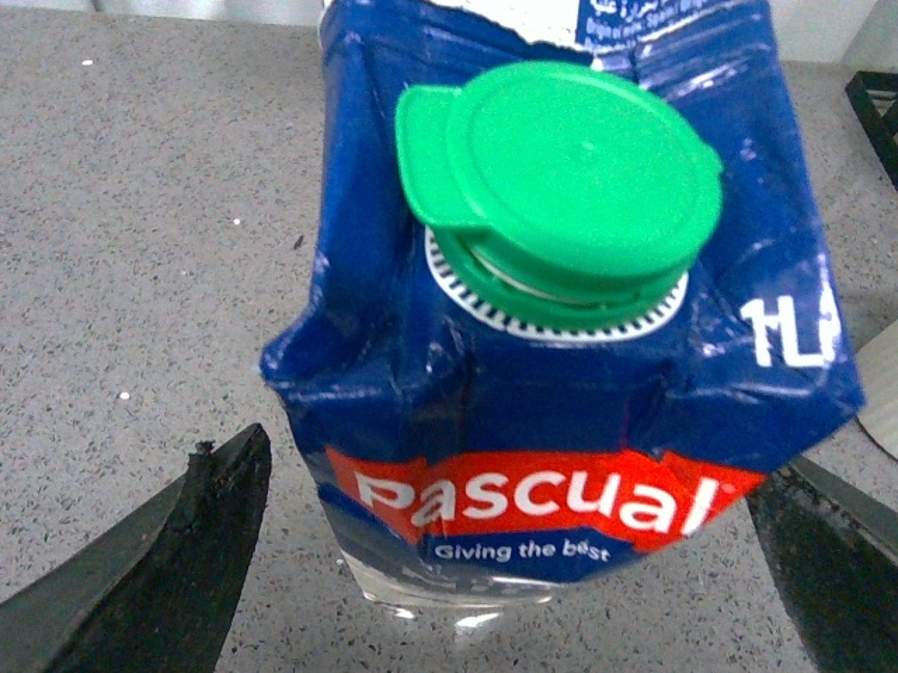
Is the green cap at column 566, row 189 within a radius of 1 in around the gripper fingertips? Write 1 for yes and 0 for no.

0

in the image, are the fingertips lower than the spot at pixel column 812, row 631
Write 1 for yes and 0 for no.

0

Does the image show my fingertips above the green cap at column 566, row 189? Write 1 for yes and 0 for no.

0

